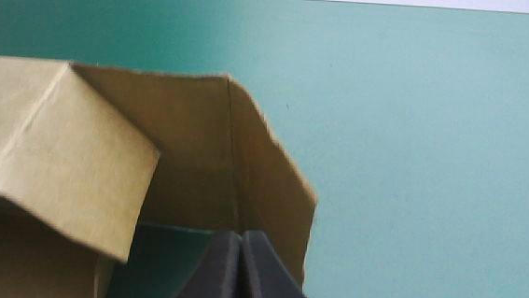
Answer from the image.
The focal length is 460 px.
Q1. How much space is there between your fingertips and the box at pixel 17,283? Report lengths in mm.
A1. Around 323 mm, I'd say.

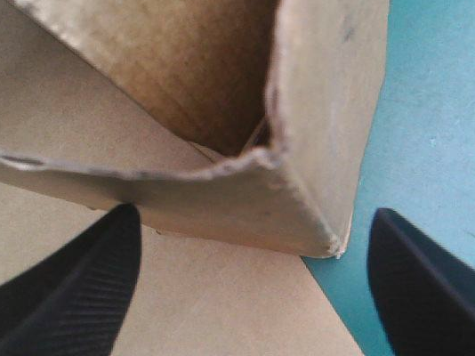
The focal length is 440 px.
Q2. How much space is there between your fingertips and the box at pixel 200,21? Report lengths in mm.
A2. Around 61 mm, I'd say.

